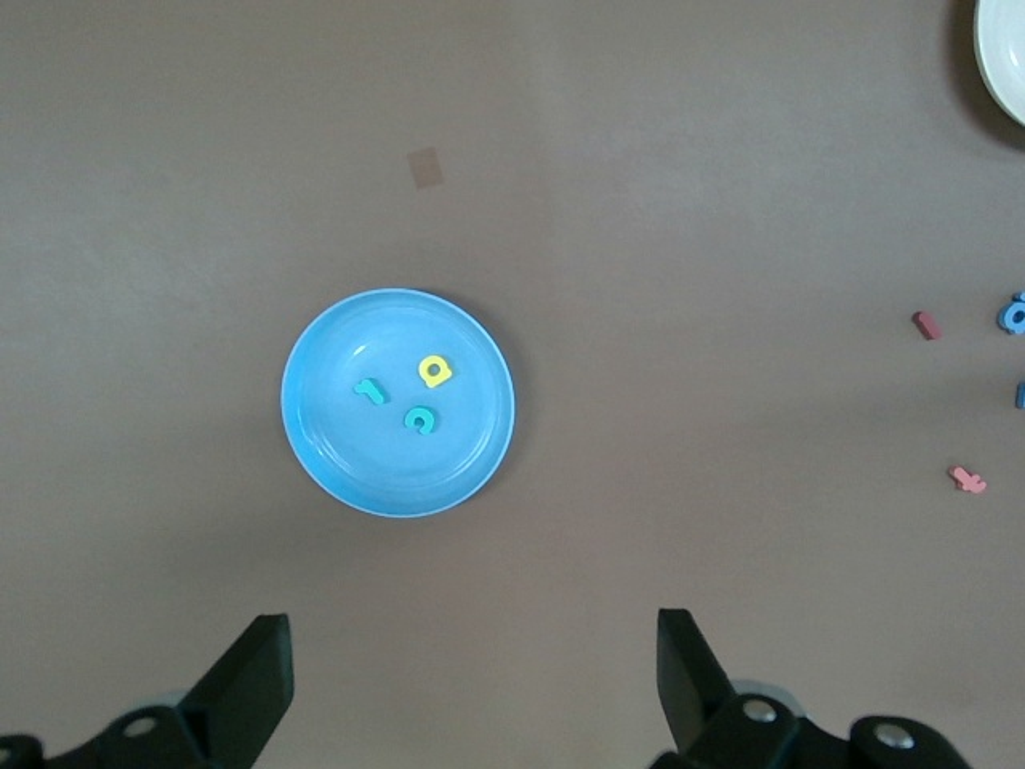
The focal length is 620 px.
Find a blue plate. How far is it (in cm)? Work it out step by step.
Location: (401, 439)
Edges: (282, 402), (513, 402)
Size in the image = 513 - 282 = 231 px
Physical size: about 19.5 cm
Depth = focal length * physical size / size in the image = 620 * 19.5 / 231 = 52.3 cm
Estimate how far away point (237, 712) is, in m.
0.121
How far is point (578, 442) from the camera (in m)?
0.553
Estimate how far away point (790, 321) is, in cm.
53.3
